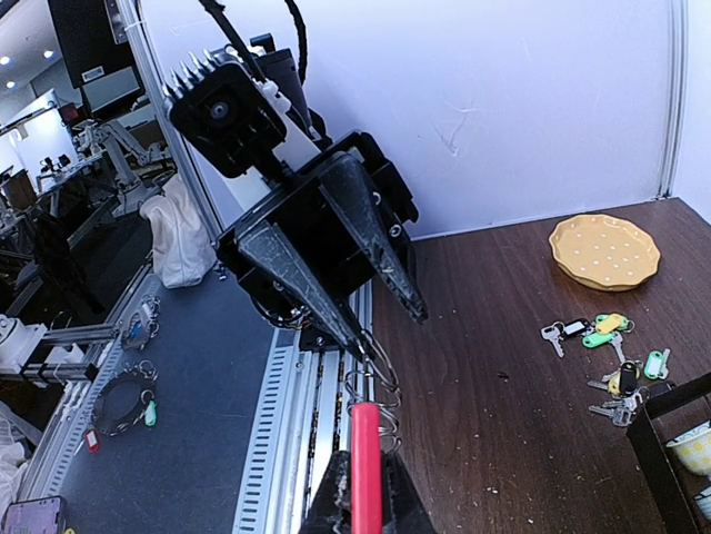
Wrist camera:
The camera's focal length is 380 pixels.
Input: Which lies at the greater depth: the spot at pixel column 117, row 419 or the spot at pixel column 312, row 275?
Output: The spot at pixel column 117, row 419
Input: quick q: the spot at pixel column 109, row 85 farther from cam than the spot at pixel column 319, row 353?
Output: Yep
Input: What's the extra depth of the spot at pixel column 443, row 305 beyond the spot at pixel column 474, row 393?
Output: Approximately 130 mm
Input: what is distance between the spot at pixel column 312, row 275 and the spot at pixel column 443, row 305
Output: Approximately 430 mm
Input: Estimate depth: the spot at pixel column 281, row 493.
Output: Approximately 363 mm
